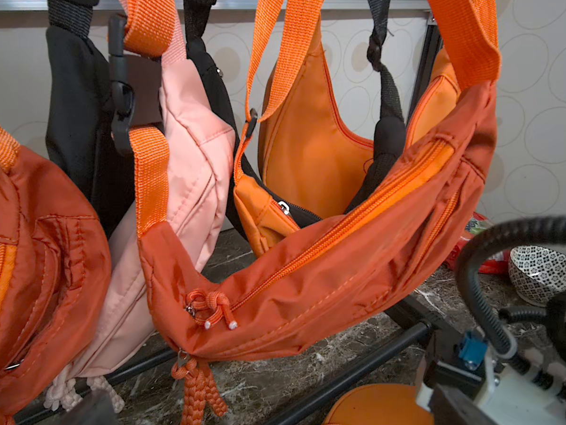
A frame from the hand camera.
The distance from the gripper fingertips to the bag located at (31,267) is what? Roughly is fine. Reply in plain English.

Something like 17 cm.

